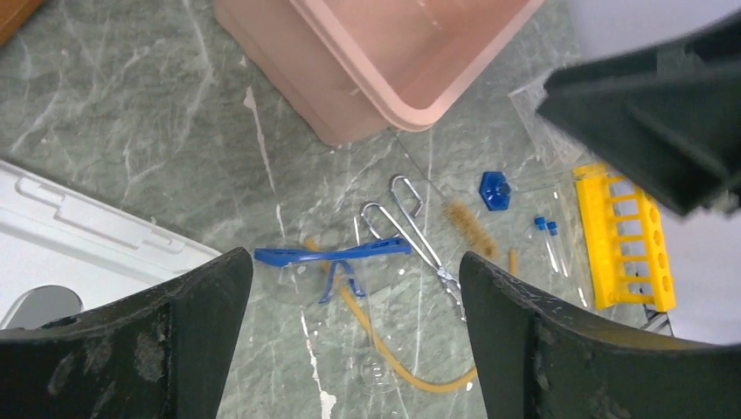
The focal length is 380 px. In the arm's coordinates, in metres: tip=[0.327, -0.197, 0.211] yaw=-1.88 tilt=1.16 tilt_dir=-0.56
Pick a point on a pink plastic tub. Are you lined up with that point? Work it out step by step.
Pink plastic tub: at (407, 43)
Where the gripper would land if it went straight down: (241, 273)
Offset right in the picture ≈ 0.167 m
Offset up in the picture ≈ 0.278 m
Picture right, in the arm's axes = (cos(yaw), sin(yaw)) = (cos(-1.88), sin(-1.88)) = (-0.304, -0.953)
Picture up, in the arm's axes = (-sin(yaw), cos(yaw)) = (0.953, -0.304)
Move = offset right × picture right + offset up × picture up = 0.167 × (-0.304, -0.953) + 0.278 × (0.953, -0.304) = (0.214, -0.244) m
Goal = tip + move = (0.327, -0.197) + (0.214, -0.244) = (0.541, -0.441) m
Distance to move = √(0.214² + (-0.244)²) = 0.325 m
Lined up (within 0.02 m)? 0.325 ≥ 0.02, so no
